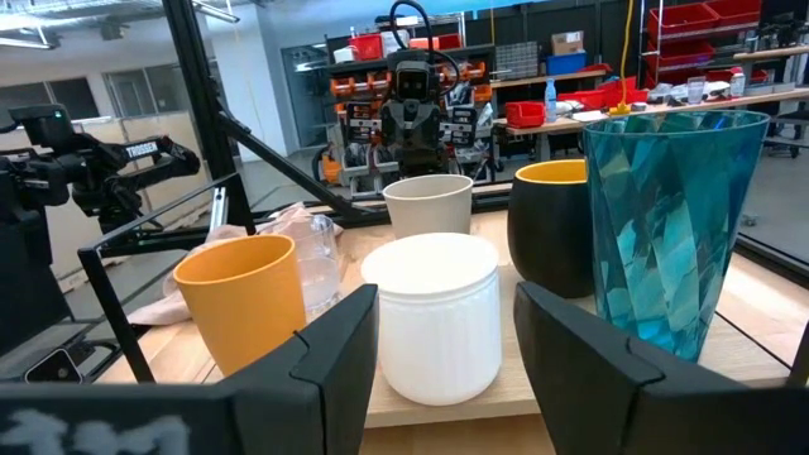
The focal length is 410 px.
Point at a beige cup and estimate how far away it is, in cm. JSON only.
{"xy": [427, 200], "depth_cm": 33.4}
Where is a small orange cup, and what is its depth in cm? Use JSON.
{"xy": [231, 290], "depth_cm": 24.4}
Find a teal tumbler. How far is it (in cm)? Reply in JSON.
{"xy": [673, 162], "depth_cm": 20.6}
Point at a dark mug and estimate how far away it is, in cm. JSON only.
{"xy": [549, 202], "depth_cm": 32.2}
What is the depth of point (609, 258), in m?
0.253
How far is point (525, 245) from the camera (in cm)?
34.7
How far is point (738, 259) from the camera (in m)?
0.478
